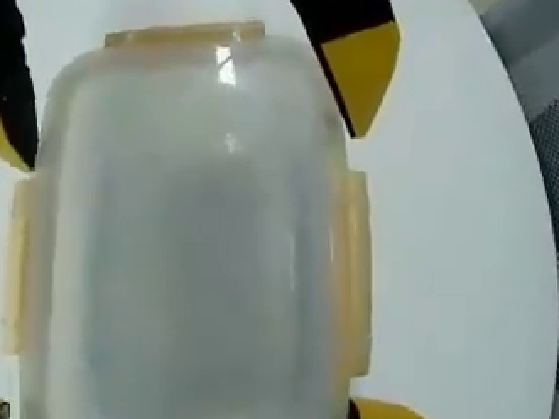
measured depth of pixel (276, 277): 14cm
pixel (429, 144) distance from lens: 20cm
depth reading for pixel (130, 22): 20cm
pixel (397, 288) or pixel (392, 98) farther away: Pixel (392, 98)
